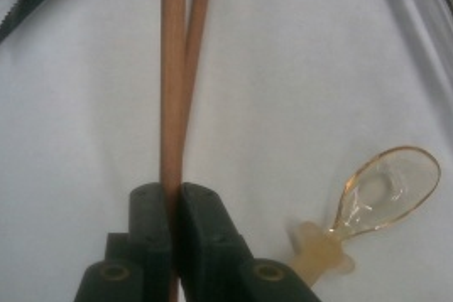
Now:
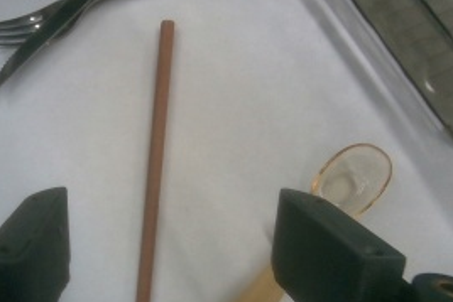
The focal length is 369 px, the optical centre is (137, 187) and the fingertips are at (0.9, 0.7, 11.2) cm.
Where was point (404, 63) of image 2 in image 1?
out of view
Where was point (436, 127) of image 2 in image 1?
out of view
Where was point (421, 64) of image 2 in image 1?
out of view
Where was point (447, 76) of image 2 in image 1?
out of view
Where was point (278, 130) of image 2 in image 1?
[316, 118]
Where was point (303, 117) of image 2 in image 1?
[347, 105]
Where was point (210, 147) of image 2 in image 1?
[238, 130]
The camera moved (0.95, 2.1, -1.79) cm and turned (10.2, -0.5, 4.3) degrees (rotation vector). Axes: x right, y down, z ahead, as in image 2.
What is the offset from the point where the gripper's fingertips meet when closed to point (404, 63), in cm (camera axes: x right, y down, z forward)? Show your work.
Match in image 1: out of view, so can't triangulate
Depth ≈ 18.6 cm
Right of the camera = (x - centre x) × depth / focal length = (404 - 137) × 18.6 / 369 = 13.5 cm
Down from the camera = (y - centre y) × depth / focal length = (63 - 187) × 18.6 / 369 = -6.3 cm
From the fingertips = (right, down, depth) - fingertips = (13.5, -6.3, 18.6) - (0.9, 0.7, 11.2) = (12.6, -7.0, 7.4) cm
Between the fingers? no
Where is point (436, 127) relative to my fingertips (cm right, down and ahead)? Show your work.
Match in image 1: out of view, so can't triangulate
Depth ≈ 18.3 cm
Right of the camera ≈ 15.0 cm
Down from the camera ≈ -3.0 cm
From the fingertips = (right, down, depth) - fingertips = (15.0, -3.0, 18.3) - (0.9, 0.7, 11.2) = (14.1, -3.7, 7.1) cm
Between the fingers? no
